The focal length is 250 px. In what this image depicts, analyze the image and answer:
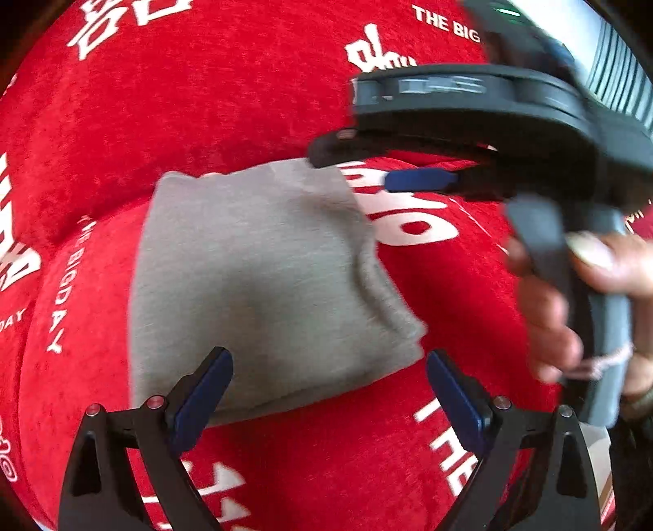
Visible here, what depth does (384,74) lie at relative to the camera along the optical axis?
6.1cm

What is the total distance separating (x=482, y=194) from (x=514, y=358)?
17.1 cm

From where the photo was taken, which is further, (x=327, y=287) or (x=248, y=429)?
(x=327, y=287)

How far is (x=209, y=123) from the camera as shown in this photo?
26.0 centimetres

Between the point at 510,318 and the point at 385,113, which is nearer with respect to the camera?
the point at 385,113

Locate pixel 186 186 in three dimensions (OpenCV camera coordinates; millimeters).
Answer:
(-164, -106, 243)

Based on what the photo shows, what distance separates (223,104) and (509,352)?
0.437m

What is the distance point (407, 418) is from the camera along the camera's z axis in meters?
0.158

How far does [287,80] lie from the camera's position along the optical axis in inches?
10.17

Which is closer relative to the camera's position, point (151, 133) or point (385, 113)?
point (385, 113)

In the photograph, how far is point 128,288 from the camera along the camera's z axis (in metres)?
0.208

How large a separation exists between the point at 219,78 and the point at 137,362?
1.072 feet

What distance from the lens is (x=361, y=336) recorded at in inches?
7.02

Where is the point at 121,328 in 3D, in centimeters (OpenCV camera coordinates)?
(-20.1, 4.8, 18.0)

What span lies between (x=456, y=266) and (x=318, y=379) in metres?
0.192

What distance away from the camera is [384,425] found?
0.155 meters

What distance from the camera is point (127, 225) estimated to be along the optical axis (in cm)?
27.5

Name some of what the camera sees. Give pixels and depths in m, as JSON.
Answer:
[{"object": "small grey knit garment", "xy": [261, 286], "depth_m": 0.180}, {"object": "red sofa cover", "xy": [204, 102], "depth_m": 0.237}]
